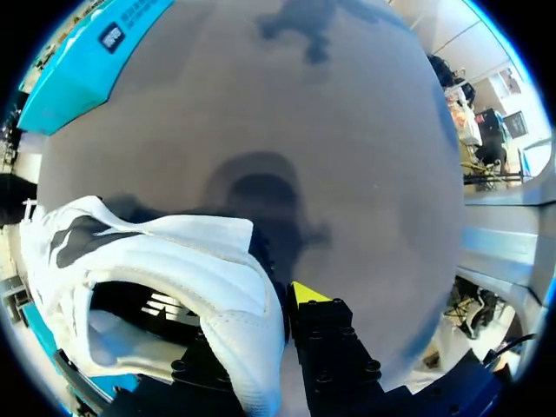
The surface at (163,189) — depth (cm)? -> 17.2 cm.
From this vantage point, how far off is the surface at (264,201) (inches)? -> 7.2 in.
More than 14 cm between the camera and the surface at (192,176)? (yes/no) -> Yes.
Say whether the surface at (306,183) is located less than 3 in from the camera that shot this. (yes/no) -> No.
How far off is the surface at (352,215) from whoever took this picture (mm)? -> 191 mm.
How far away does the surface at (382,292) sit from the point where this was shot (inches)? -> 7.8 in.
